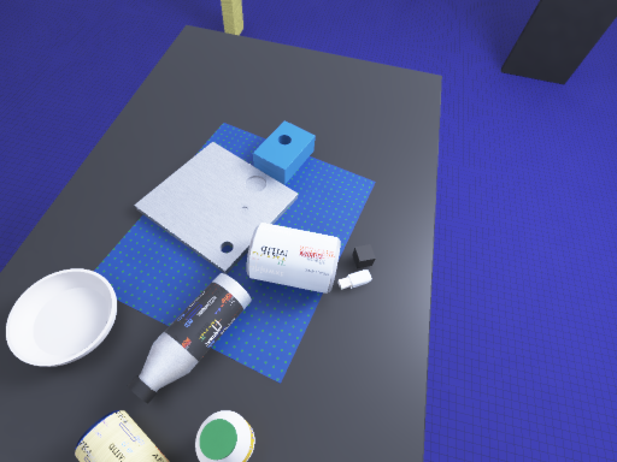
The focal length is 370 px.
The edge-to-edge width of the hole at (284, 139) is 22 mm.
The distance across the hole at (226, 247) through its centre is 19 mm.
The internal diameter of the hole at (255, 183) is 34 mm.
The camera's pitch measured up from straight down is 32 deg.
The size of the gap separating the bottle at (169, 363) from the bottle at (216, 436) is 61 mm.
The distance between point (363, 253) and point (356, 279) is 39 mm.
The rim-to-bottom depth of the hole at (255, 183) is 5 mm.
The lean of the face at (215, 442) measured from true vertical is 90 deg.
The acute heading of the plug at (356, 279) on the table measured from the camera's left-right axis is 20 deg.
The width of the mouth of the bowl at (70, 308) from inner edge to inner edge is 110 mm.
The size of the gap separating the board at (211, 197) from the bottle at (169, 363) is 16 mm.
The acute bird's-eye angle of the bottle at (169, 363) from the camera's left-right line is 54 deg.
